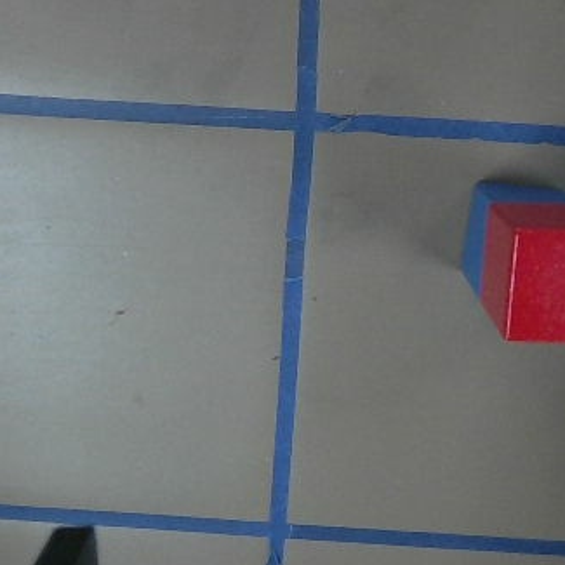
EE vertical move in image to aim at the blue block at pixel x=489, y=193 = up
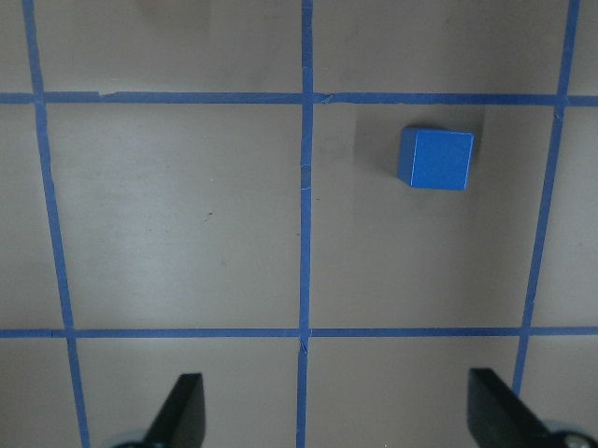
EE vertical move in image to aim at the blue block at pixel x=434, y=158 = up
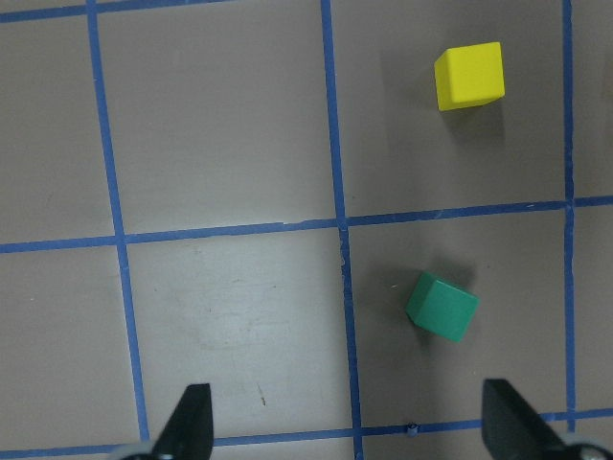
EE vertical move in image to aim at the yellow cube at pixel x=469, y=76 = up
